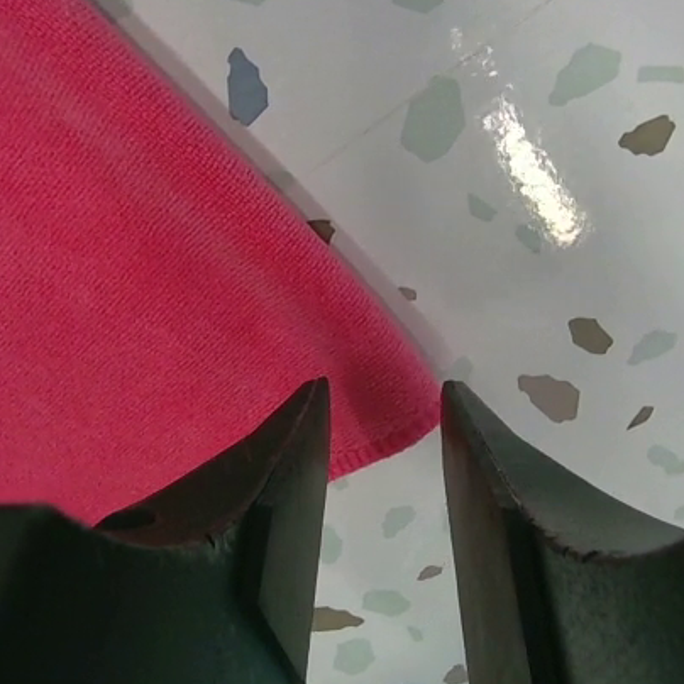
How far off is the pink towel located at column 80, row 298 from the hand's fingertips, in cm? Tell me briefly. Something like 7.7 cm.
